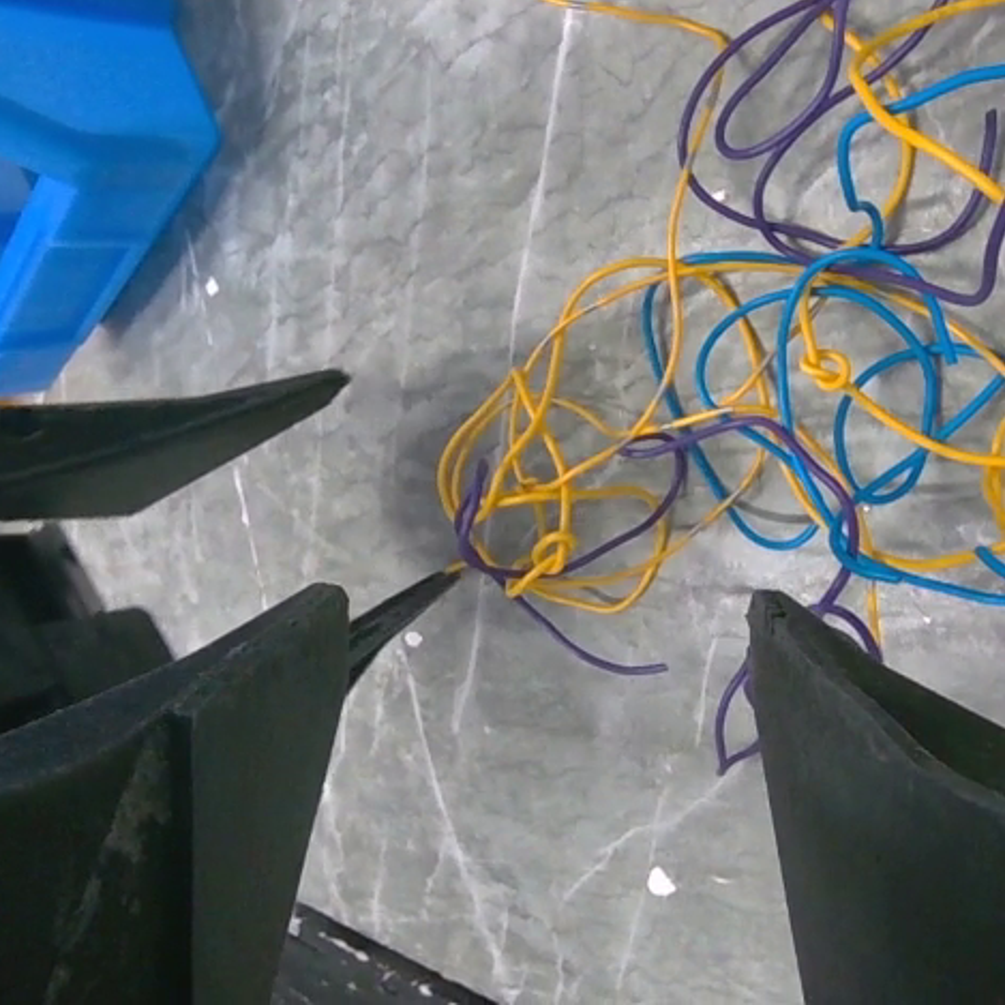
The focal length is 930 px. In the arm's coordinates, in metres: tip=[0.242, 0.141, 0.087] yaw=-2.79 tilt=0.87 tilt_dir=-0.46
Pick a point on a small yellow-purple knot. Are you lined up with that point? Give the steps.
Small yellow-purple knot: pixel (545, 556)
Spot straight below the gripper: (777, 496)
Gap right in the image ≈ -0.067 m
Gap up in the image ≈ -0.029 m
Image right, in the arm's axes = (cos(yaw), sin(yaw)) = (cos(-2.79), sin(-2.79)) = (-0.939, -0.344)
Image up, in the arm's axes = (-sin(yaw), cos(yaw)) = (0.344, -0.939)
Move = gap right × image right + gap up × image up = -0.067 × (-0.939, -0.344) + (-0.029) × (0.344, -0.939) = (0.053, 0.050) m
Goal = tip + move = (0.242, 0.141) + (0.053, 0.050) = (0.295, 0.191) m
Distance to move = √(0.053² + 0.050²) = 0.073 m
Lined up (within 0.02 m)? 0.073 ≥ 0.02, so no
